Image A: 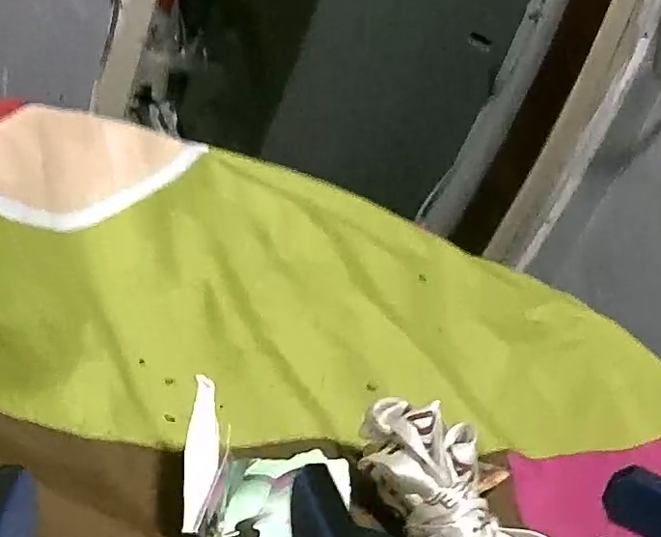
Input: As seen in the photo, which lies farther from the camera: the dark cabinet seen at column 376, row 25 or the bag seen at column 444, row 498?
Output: The dark cabinet
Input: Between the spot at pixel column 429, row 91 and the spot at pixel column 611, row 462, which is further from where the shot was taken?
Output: The spot at pixel column 429, row 91
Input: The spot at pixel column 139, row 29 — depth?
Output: About 585 millimetres
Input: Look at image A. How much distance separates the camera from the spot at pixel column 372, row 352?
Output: About 241 millimetres
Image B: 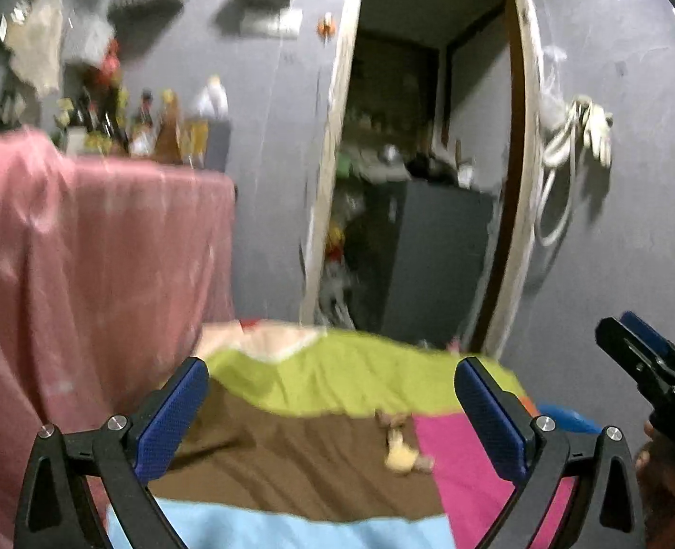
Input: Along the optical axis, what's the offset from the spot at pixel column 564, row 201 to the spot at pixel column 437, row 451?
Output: About -514 millimetres
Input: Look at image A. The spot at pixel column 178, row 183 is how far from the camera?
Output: About 266 millimetres
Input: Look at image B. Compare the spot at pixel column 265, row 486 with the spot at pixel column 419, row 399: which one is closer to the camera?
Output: The spot at pixel column 265, row 486
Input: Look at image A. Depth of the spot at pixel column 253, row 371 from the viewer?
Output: About 200 millimetres
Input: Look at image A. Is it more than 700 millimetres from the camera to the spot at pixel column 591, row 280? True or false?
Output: True
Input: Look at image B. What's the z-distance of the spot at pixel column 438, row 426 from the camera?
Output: About 287 millimetres
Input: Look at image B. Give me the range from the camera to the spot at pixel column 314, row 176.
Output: About 745 millimetres
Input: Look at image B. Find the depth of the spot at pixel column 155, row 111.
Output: About 610 millimetres
